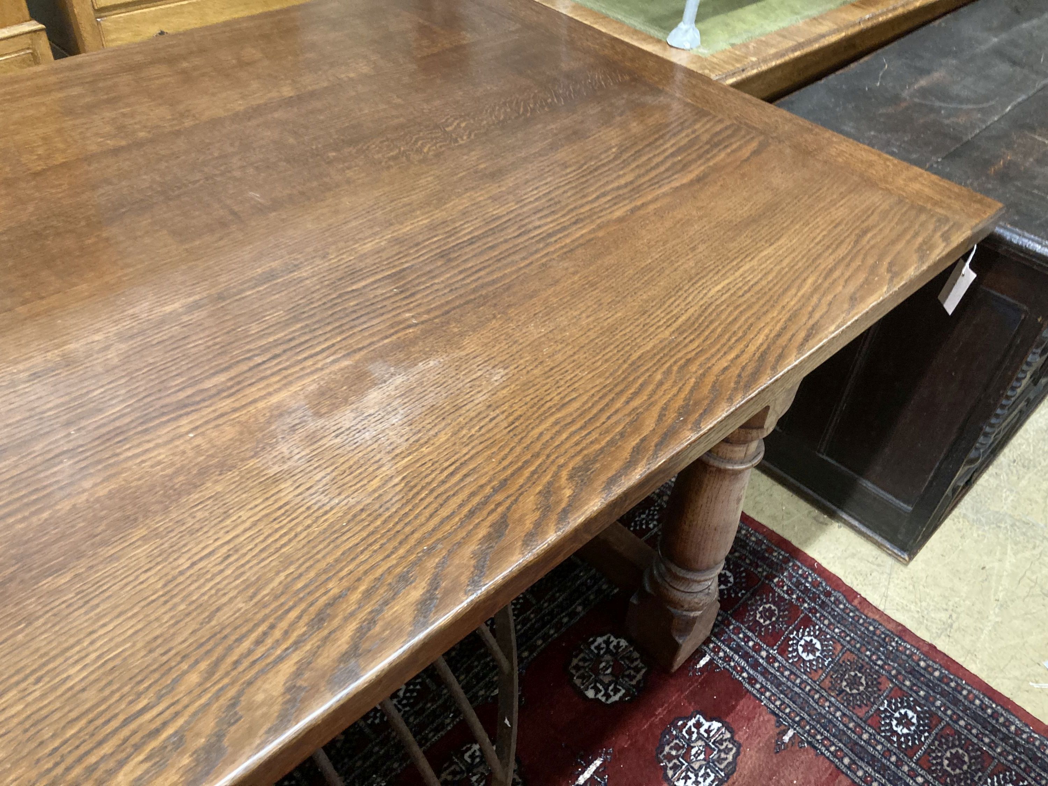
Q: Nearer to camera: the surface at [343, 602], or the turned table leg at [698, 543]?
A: surface at [343, 602]
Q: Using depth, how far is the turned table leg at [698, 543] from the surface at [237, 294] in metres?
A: 0.84
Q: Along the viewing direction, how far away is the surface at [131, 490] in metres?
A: 1.23
